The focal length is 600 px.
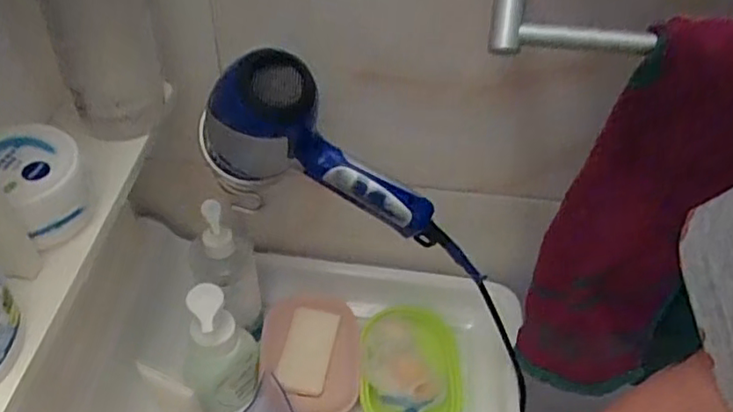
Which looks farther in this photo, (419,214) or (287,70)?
(419,214)

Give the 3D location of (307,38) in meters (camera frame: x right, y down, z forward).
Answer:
(-0.068, -0.190, 0.688)

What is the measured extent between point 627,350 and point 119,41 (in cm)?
51.2

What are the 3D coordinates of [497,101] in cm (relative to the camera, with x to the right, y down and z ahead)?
(12.1, -9.7, 57.8)

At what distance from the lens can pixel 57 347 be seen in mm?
651

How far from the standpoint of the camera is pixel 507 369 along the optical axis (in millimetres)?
651

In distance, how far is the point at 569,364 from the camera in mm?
575

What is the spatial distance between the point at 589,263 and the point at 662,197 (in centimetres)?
8.3

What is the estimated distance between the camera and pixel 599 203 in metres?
0.461

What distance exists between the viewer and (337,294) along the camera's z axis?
716mm

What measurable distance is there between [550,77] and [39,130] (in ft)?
1.351

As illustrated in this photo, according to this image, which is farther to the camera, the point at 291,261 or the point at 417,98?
the point at 291,261

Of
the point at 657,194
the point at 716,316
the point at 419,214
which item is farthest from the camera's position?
the point at 419,214

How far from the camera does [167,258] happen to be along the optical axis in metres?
0.733

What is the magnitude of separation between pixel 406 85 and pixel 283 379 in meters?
0.328

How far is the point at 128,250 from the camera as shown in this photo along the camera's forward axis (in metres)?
0.707

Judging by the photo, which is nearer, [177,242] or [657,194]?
[657,194]

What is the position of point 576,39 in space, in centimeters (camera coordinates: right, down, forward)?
(12.6, -10.0, 37.9)

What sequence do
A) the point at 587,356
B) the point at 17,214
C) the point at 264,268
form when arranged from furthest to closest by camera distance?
the point at 264,268 → the point at 587,356 → the point at 17,214

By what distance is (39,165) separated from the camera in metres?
0.395

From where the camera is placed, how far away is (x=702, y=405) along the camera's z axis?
14.01 inches

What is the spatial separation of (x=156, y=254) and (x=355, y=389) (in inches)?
11.78

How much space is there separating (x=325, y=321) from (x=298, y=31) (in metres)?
0.326
